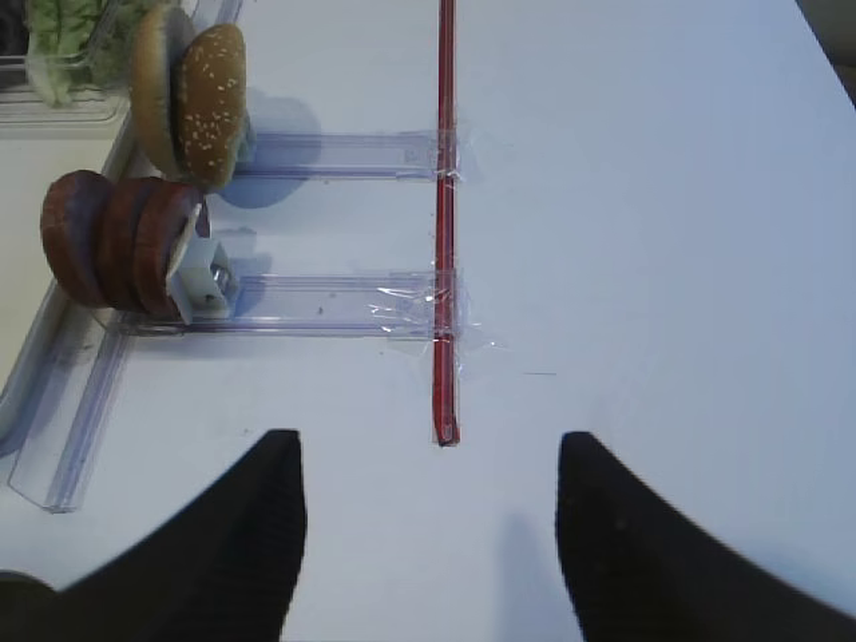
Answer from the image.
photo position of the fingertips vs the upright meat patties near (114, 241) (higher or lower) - lower
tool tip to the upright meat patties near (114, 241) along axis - 6.4 inches
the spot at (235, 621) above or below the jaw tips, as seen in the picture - below
